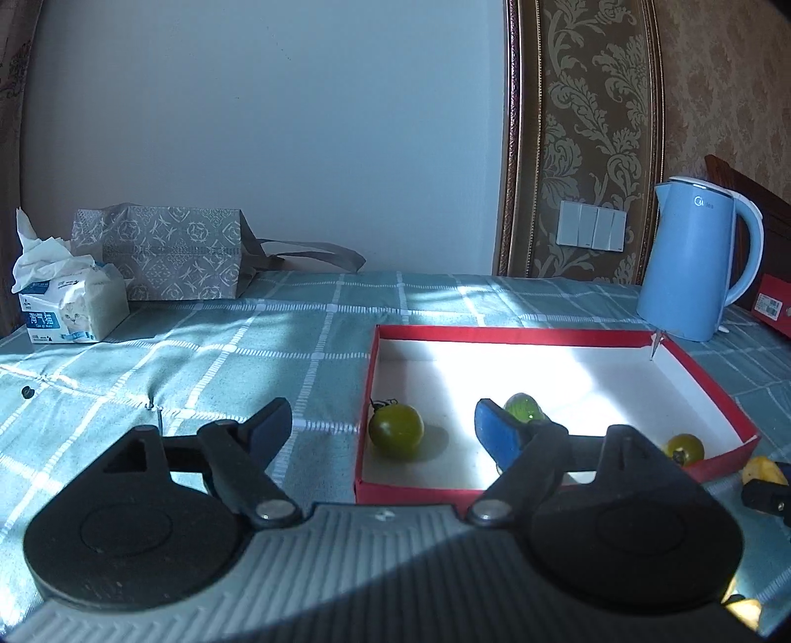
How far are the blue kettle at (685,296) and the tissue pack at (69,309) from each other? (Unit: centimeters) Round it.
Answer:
80 cm
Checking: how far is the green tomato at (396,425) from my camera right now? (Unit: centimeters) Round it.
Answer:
21 cm
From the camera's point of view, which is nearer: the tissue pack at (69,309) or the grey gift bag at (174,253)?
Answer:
the tissue pack
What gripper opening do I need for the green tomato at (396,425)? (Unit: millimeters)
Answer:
34 mm
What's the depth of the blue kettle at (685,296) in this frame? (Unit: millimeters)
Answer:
399 mm
